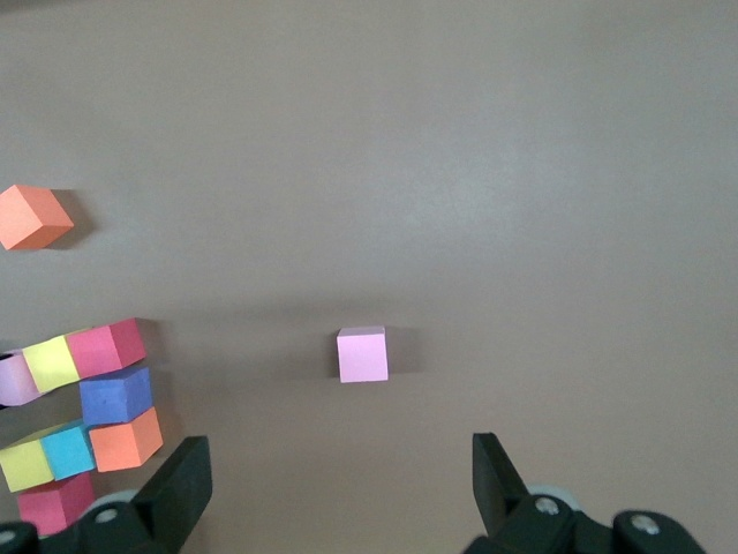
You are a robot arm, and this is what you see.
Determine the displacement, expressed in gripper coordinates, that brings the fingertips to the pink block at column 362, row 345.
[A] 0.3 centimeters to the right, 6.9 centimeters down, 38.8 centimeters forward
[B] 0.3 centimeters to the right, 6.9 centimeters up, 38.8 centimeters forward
A

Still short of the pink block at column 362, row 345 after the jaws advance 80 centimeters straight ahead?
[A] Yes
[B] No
B

